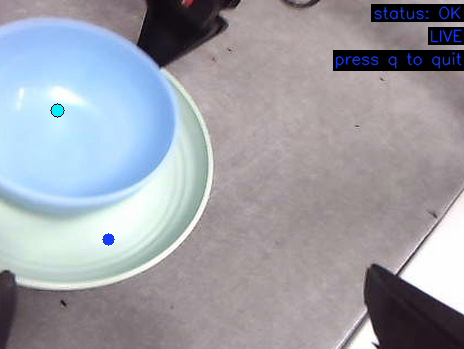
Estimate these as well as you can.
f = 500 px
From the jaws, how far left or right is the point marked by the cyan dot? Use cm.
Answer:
Left: 8.8 centimetres.
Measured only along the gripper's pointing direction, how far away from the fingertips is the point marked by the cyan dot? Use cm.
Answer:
Around 20.9 centimetres.
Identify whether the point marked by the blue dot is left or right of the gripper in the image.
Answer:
Left.
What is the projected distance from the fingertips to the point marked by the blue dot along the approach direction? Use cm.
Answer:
Around 16.0 centimetres.
